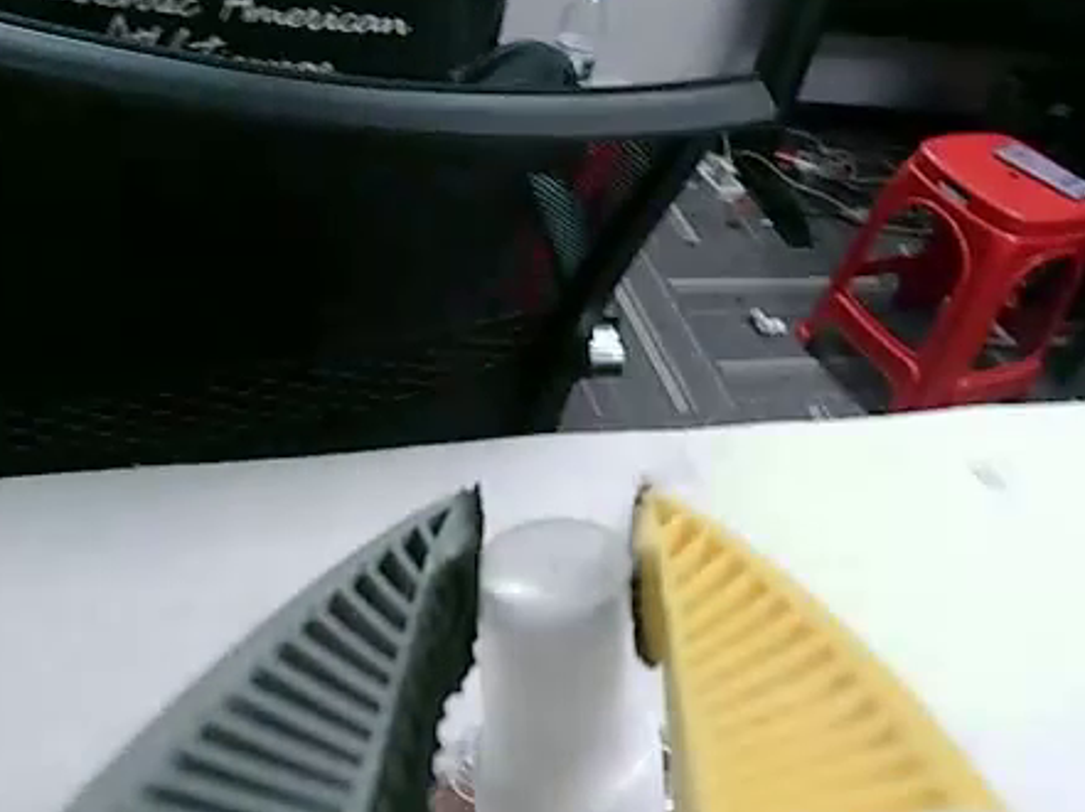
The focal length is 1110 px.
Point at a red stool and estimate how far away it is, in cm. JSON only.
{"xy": [963, 254], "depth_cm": 180.9}
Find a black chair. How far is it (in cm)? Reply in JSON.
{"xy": [252, 232], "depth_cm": 67.0}
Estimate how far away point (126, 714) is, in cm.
45.3
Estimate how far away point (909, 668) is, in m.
0.561
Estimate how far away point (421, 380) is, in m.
0.828
